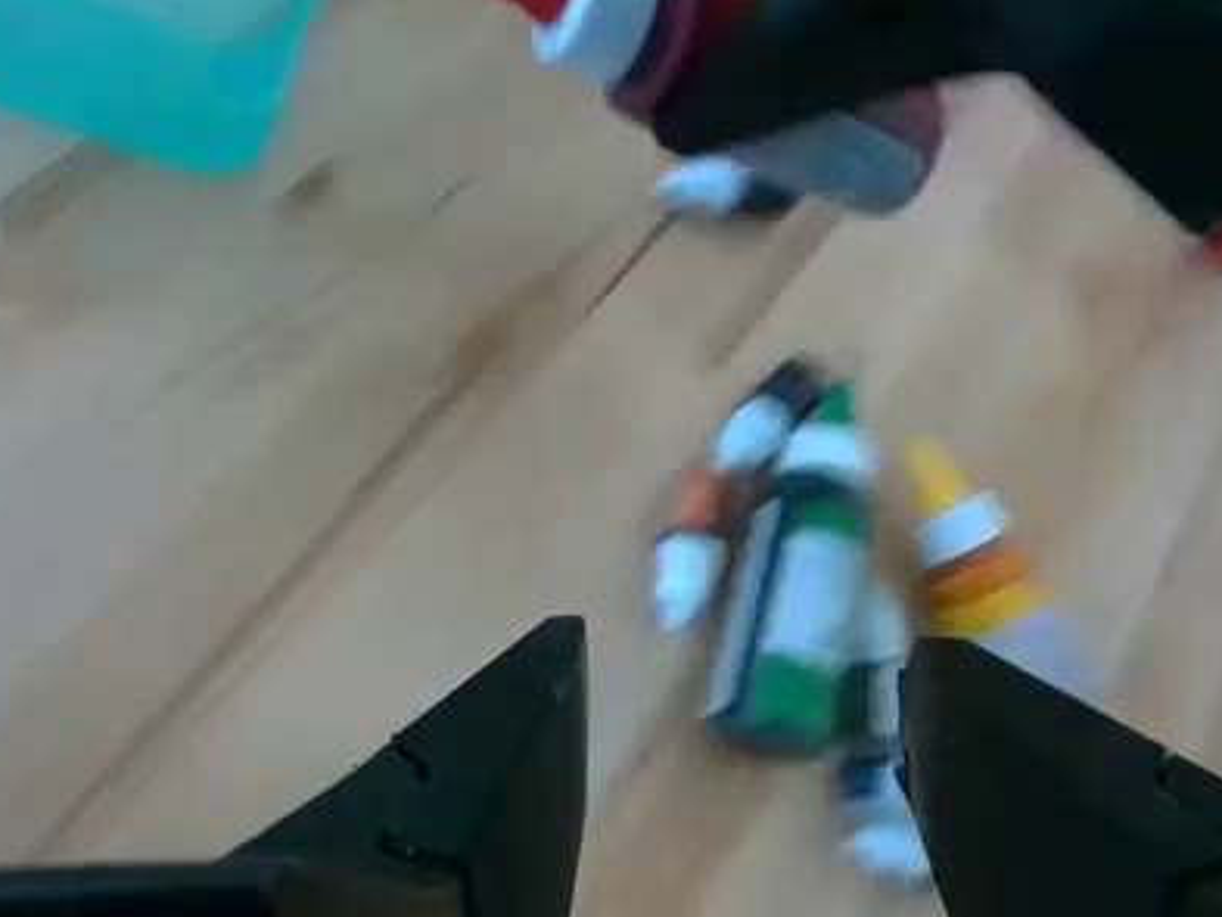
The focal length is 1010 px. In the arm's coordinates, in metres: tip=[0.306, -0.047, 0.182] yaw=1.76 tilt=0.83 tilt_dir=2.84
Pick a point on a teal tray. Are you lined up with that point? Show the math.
Teal tray: at (113, 26)
Going straight down, the gripper lands at: (396, 788)
Gap right in the picture ≈ -0.090 m
Gap up in the picture ≈ 0.156 m
Picture right, in the arm's axes = (cos(yaw), sin(yaw)) = (cos(1.76), sin(1.76)) = (-0.188, 0.982)
Picture up, in the arm's axes = (-sin(yaw), cos(yaw)) = (-0.982, -0.188)
Move = gap right · picture right + gap up · picture up = -0.090 · (-0.188, 0.982) + 0.156 · (-0.982, -0.188) = (-0.136, -0.118) m
New position = tip + move = (0.306, -0.047) + (-0.136, -0.118) = (0.170, -0.165) m
Length of the move = √((-0.136)² + (-0.118)²) = 0.180 m
Lined up (within 0.02 m)? 0.180 ≥ 0.02, so no
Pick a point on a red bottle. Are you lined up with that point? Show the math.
Red bottle: at (626, 1)
Going straight down, the gripper lands at: (396, 788)
Gap right in the picture ≈ 0.000 m
Gap up in the picture ≈ 0.131 m
Picture right, in the arm's axes = (cos(yaw), sin(yaw)) = (cos(1.76), sin(1.76)) = (-0.188, 0.982)
Picture up, in the arm's axes = (-sin(yaw), cos(yaw)) = (-0.982, -0.188)
Move = gap right · picture right + gap up · picture up = 0.000 · (-0.188, 0.982) + 0.131 · (-0.982, -0.188) = (-0.129, -0.025) m
New position = tip + move = (0.306, -0.047) + (-0.129, -0.025) = (0.177, -0.072) m
Length of the move = √((-0.129)² + (-0.025)²) = 0.131 m
Lined up (within 0.02 m)? 0.131 ≥ 0.02, so no
